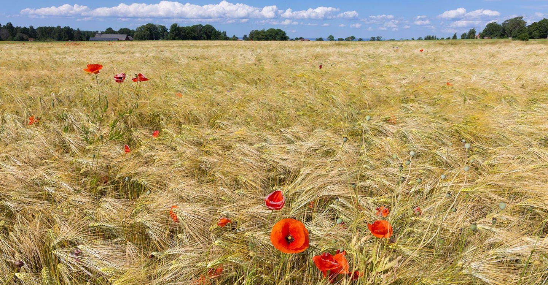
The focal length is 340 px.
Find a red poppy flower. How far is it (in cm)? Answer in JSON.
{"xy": [290, 236], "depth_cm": 65.9}
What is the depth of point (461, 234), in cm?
67.6
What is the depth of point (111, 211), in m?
0.69
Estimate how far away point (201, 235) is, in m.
0.68
